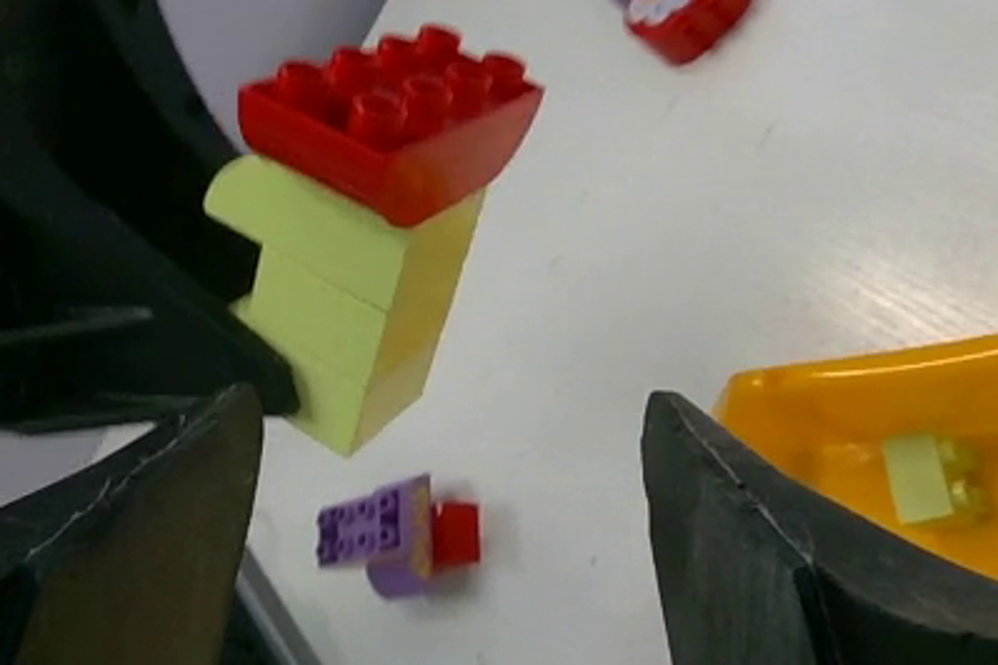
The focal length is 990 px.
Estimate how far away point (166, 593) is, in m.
0.108
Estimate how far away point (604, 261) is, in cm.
51.9
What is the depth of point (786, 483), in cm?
10.4
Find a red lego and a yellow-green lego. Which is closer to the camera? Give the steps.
Red lego: pixel (403, 126), depth ≈ 17.1 cm
Yellow-green lego: pixel (926, 468), depth ≈ 34.6 cm
Comparison: 17.1 < 34.6
Closer to the camera: red lego
